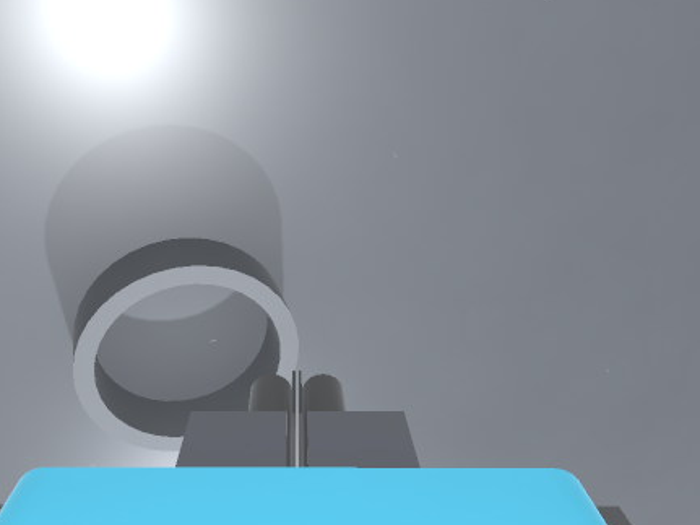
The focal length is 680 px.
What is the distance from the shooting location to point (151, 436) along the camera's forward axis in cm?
28.5

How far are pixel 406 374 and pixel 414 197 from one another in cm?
9.8

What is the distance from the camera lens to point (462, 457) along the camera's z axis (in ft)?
1.30

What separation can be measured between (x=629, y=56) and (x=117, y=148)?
0.22 meters

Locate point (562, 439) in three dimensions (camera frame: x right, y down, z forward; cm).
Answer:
(12.4, 10.4, 41.8)

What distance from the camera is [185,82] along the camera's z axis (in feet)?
0.80

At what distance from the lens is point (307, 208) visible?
286 millimetres

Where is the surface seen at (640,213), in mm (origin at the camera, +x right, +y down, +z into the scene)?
(142, -24, 352)

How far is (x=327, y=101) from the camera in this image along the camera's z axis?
0.27 m

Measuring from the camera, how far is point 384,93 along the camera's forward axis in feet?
0.90

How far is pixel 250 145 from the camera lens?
0.26 m

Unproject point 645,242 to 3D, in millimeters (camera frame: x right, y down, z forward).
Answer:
(149, -10, 362)

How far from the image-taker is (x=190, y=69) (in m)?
0.24

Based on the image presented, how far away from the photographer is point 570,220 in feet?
1.11
